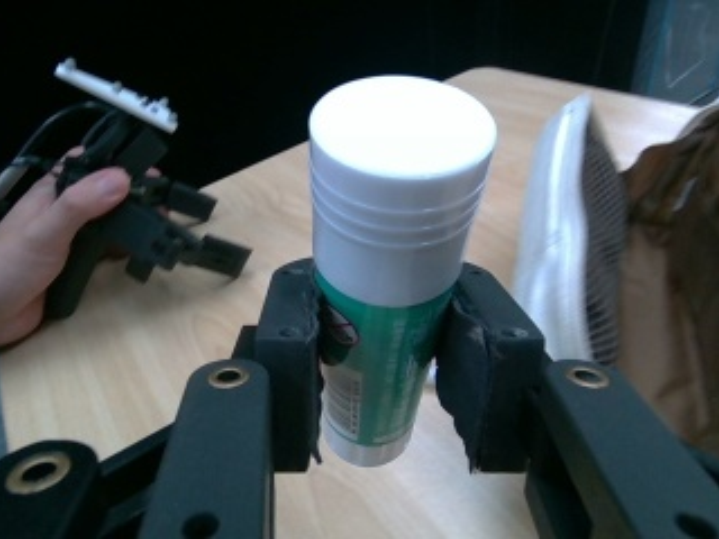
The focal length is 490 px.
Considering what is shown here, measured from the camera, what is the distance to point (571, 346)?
0.158 m

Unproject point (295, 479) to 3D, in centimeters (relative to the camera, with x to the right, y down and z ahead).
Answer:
(-3.0, 10.0, 23.0)

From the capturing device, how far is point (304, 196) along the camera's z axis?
436 millimetres

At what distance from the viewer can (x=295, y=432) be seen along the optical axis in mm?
78

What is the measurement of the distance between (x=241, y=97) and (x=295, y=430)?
0.914m

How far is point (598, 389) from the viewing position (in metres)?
0.068

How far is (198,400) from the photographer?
0.063m

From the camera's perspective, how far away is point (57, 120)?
320 mm

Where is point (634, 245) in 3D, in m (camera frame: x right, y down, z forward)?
(0.171, -0.015, 0.310)

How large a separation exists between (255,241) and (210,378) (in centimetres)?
33.3

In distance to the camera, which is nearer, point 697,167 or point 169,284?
point 697,167

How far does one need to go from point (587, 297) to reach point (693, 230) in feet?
0.475

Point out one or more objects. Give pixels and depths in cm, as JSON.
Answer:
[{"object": "green glue stick", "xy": [392, 270], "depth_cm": 7.6}]

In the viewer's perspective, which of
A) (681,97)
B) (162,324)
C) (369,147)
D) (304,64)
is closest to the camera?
(369,147)

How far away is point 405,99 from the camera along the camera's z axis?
2.96 inches

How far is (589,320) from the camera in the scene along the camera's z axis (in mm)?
163

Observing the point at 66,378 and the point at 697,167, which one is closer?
the point at 697,167

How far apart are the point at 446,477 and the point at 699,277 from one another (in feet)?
0.529
